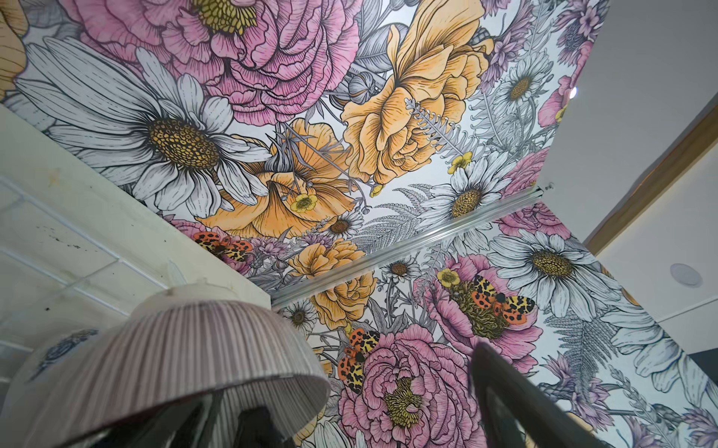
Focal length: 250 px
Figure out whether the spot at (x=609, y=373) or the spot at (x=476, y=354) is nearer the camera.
spot at (x=476, y=354)
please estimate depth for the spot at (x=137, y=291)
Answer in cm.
38.4
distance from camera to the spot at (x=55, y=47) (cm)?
29.8
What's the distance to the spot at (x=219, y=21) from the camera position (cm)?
32.5
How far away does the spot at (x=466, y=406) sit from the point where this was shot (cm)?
60.8
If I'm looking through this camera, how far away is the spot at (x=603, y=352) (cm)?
59.7
